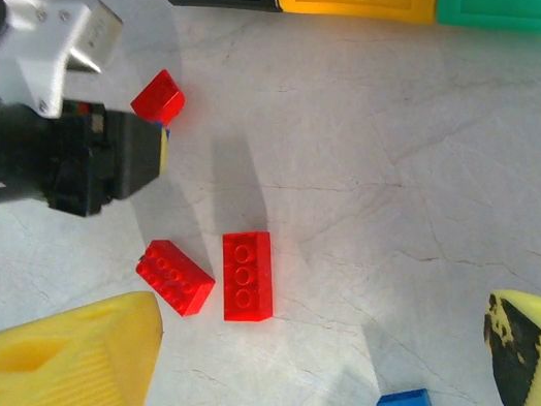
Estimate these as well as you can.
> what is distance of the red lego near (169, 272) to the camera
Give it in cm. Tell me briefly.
Depth: 32.4 cm.
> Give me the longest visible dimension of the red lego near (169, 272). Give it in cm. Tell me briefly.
Roughly 6.4 cm.
